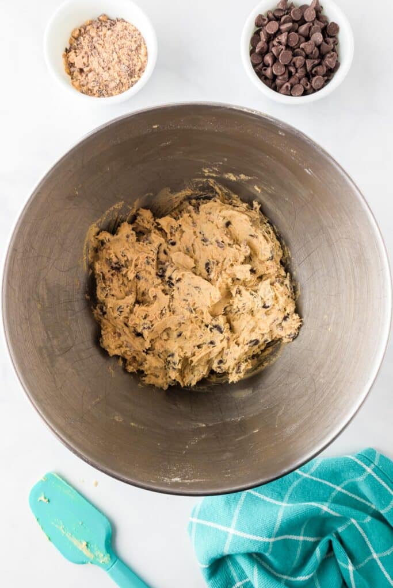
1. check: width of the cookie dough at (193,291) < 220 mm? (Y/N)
Y
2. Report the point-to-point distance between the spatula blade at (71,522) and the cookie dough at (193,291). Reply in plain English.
About 203 mm.
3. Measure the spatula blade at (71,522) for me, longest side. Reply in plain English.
About 84 mm.
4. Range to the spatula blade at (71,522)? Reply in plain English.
I'd say 575 mm.
